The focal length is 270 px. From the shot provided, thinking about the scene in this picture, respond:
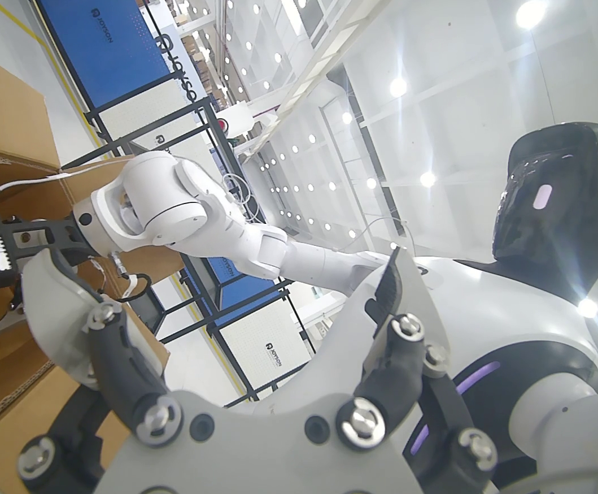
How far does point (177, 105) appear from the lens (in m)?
2.662

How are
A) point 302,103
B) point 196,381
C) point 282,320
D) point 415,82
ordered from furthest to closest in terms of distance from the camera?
point 302,103
point 415,82
point 282,320
point 196,381

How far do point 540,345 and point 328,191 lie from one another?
6930mm

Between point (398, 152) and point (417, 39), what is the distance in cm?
187.8

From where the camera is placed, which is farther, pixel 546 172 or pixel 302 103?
pixel 302 103

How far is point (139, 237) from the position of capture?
0.941 feet

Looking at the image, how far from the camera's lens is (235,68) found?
6.560m

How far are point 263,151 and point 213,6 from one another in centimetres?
347.8

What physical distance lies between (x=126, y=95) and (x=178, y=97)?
544mm

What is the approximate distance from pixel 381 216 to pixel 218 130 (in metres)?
5.709

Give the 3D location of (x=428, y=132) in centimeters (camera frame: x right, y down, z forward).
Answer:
(225.5, -198.9, 488.0)

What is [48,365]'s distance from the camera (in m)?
0.224

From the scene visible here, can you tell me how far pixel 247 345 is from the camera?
3501mm

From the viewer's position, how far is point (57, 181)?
357 mm

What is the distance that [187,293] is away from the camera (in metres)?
3.140

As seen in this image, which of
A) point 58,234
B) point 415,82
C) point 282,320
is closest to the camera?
point 58,234

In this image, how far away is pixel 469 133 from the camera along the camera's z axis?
443.7 centimetres

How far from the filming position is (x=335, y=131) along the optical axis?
6239 millimetres

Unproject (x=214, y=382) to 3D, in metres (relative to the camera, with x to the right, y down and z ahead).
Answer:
(-0.878, 1.418, 2.745)

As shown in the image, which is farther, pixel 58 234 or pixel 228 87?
pixel 228 87

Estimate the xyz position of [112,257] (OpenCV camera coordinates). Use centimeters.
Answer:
(-21.6, 1.3, 28.6)

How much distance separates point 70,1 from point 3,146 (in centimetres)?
359.1

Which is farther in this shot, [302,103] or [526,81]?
[302,103]
